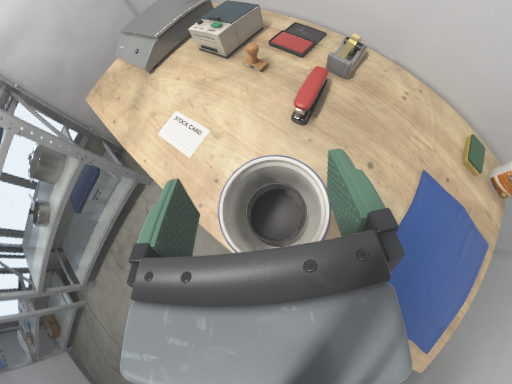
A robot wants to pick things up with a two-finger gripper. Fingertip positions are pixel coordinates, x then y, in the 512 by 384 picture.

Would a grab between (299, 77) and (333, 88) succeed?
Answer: Yes

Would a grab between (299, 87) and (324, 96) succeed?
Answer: Yes

